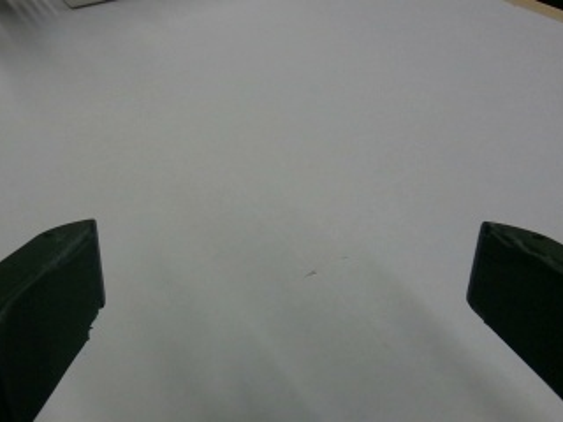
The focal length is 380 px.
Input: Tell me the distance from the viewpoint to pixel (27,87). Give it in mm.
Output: The camera is separated from pixel (27,87) by 247 millimetres.
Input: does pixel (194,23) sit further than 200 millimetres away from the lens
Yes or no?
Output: yes
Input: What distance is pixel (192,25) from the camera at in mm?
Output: The distance from the camera to pixel (192,25) is 320 millimetres.
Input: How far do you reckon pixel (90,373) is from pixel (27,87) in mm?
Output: The straight-line distance between pixel (90,373) and pixel (27,87) is 209 millimetres.
